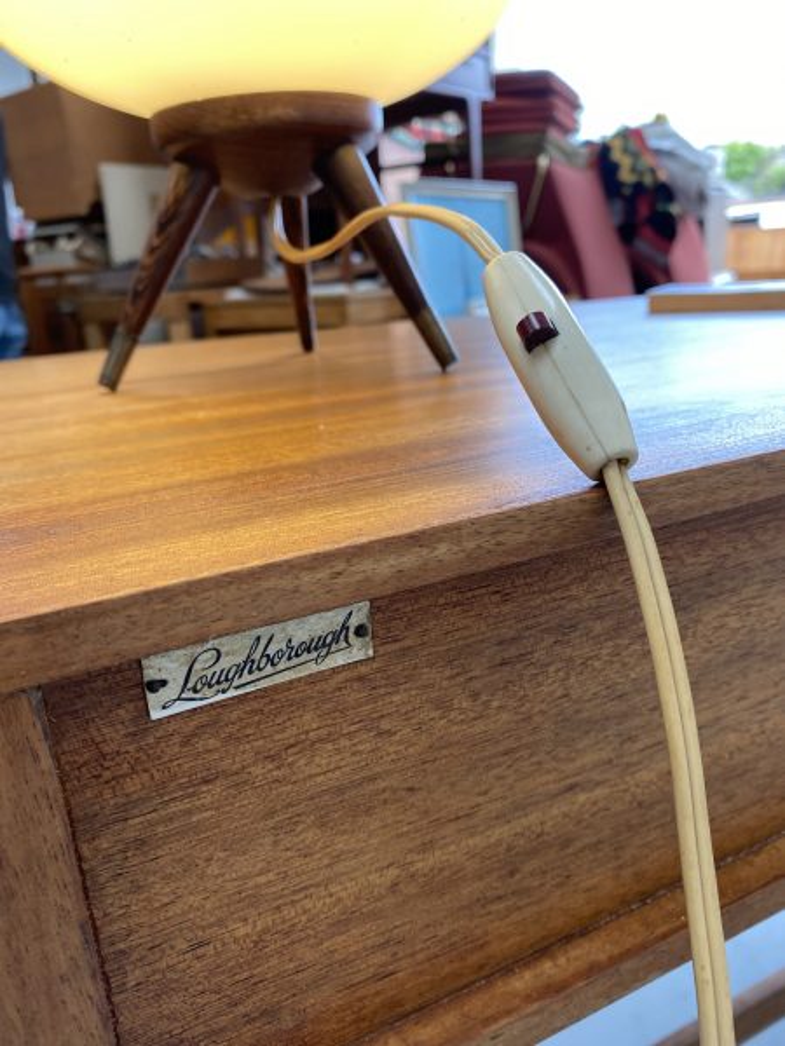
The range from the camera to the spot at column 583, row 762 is 412 millimeters.
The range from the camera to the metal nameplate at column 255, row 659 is 355 millimeters.
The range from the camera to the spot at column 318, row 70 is 492 millimeters.
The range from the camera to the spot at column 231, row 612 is 335 millimeters.
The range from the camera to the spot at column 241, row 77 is 487 millimeters.
